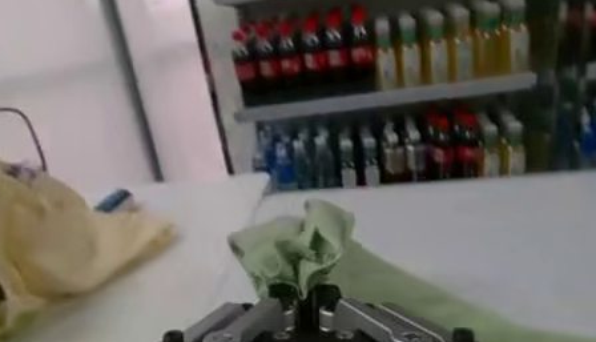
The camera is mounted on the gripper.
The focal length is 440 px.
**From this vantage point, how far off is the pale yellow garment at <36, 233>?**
Close to 45.1 cm.

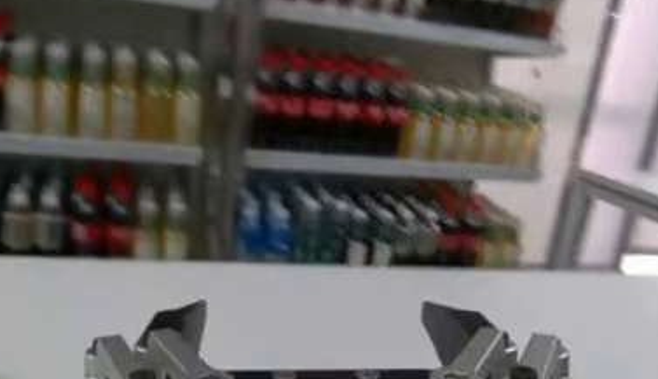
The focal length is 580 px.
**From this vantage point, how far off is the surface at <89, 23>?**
Close to 147.9 cm.

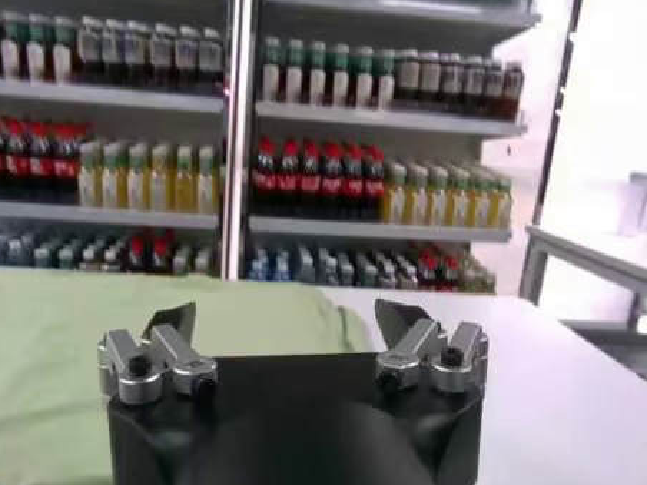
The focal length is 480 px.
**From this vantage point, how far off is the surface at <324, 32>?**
Close to 169.8 cm.

